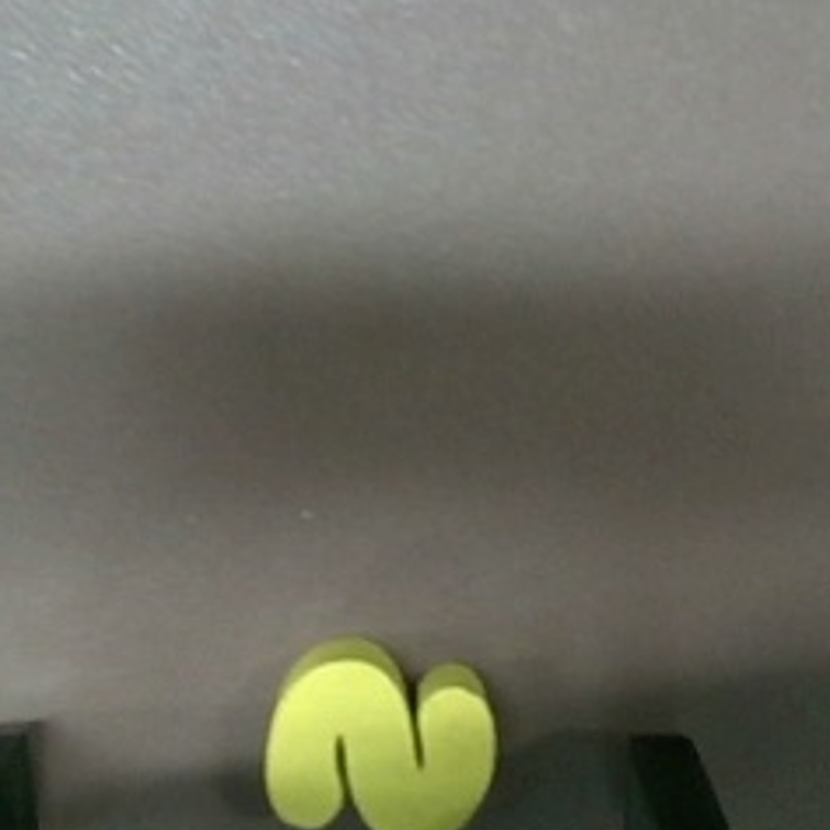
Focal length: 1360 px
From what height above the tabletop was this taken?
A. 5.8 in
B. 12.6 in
A.
